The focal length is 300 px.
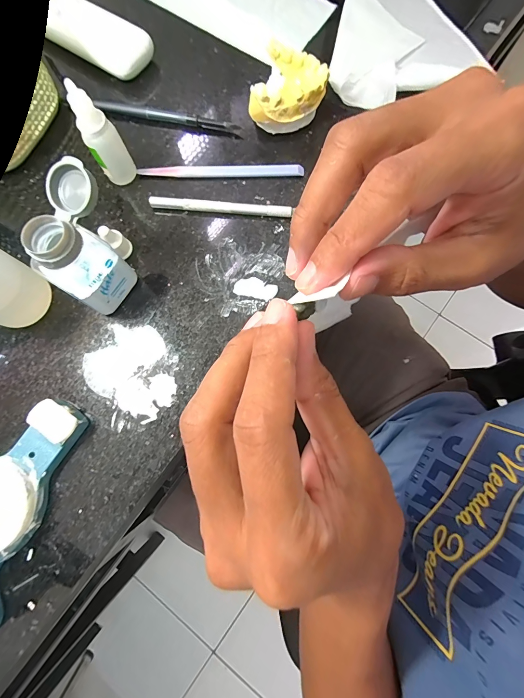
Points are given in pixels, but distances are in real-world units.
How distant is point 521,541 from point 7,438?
35.5 cm

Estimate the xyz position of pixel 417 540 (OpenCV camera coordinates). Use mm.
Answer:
(130, 160, 252)

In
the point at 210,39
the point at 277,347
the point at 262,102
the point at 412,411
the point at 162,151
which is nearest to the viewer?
the point at 277,347

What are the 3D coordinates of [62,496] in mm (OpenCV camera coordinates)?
(-136, 100, 205)

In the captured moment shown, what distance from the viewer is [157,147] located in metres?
0.265

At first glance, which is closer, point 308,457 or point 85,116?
point 308,457

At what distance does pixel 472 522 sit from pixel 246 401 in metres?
0.250

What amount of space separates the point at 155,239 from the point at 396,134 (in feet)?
0.642

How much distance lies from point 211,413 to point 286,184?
0.226m

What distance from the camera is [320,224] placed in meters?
0.114

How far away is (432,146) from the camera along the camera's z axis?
0.311 ft

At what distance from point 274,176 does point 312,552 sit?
26.4 cm

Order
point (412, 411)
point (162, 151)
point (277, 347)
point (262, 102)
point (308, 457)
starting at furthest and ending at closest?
point (412, 411)
point (162, 151)
point (262, 102)
point (308, 457)
point (277, 347)

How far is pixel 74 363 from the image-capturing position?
0.226 meters

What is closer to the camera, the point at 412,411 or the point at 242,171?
the point at 242,171

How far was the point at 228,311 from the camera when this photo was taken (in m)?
0.232

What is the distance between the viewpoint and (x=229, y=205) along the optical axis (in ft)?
0.802

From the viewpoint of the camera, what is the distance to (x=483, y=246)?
0.120 m

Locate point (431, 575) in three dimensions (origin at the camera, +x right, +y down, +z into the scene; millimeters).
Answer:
(126, 169, 225)

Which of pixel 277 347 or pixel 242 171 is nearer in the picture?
pixel 277 347

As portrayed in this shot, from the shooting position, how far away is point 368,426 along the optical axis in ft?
1.470

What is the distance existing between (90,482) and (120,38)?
371mm

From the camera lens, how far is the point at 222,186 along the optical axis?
25.6cm
